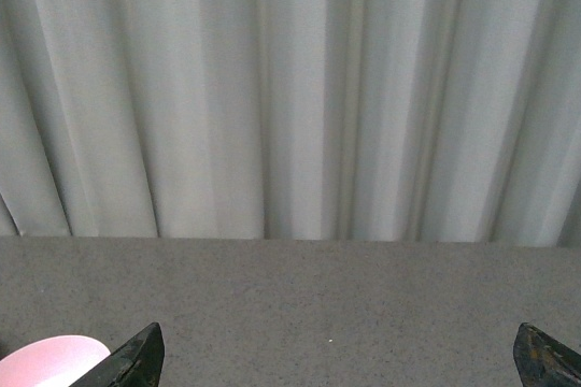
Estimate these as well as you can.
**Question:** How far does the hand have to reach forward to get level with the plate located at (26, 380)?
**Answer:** Approximately 21.8 centimetres.

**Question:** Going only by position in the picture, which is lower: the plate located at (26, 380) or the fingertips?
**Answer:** The plate located at (26, 380) is lower in the picture.

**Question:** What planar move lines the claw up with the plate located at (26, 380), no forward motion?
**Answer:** 27.7 centimetres left and 26.5 centimetres down to line up with the plate located at (26, 380).

